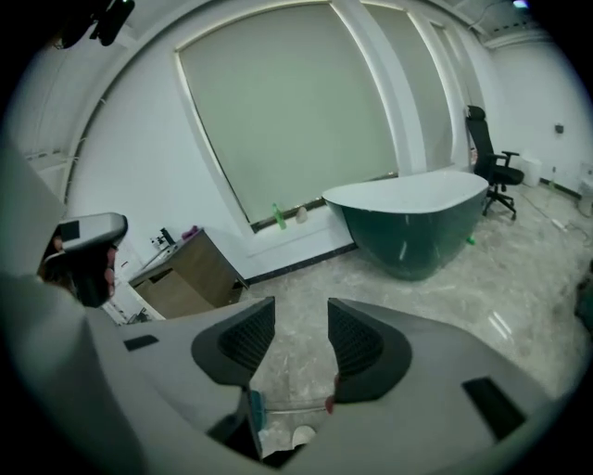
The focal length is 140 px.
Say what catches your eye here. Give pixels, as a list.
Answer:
- handle (289, 410)

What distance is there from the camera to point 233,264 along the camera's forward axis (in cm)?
130.2

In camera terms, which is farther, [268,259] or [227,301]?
[268,259]

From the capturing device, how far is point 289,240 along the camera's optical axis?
1.219m

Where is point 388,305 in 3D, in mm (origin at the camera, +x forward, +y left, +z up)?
(736, -568, -451)

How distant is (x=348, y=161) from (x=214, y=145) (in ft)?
3.856

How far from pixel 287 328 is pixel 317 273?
1.774 feet

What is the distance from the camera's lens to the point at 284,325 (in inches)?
35.52

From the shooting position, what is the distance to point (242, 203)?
4.046 feet

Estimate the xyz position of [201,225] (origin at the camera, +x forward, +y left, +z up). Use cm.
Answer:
(109.7, 84.9, 6.8)

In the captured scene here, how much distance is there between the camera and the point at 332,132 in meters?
1.008

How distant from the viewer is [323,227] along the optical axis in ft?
3.894

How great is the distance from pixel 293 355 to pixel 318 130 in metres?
1.624

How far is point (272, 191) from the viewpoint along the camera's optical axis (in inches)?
47.44

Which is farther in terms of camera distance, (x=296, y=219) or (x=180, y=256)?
(x=296, y=219)

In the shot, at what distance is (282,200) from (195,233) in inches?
31.13

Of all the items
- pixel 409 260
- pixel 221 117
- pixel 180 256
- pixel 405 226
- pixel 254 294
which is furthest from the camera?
pixel 254 294

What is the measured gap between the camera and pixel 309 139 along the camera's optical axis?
102.8cm
